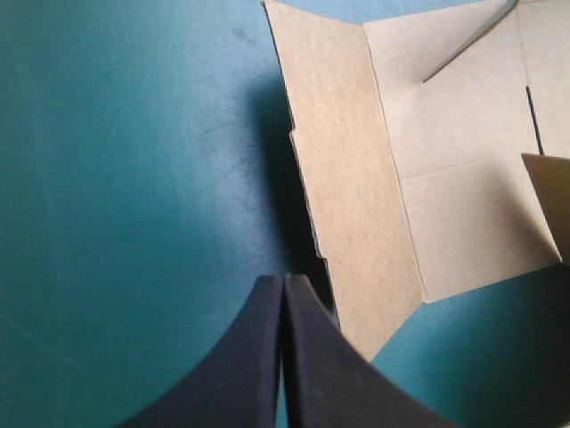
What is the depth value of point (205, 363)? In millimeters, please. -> roughly 76 millimeters
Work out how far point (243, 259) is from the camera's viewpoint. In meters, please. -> roughly 0.25 meters
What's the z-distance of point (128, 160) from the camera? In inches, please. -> roughly 10 inches
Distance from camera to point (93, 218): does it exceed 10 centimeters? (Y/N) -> Y
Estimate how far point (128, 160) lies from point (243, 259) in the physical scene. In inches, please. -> roughly 3 inches
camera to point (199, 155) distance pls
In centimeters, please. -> roughly 25 centimeters
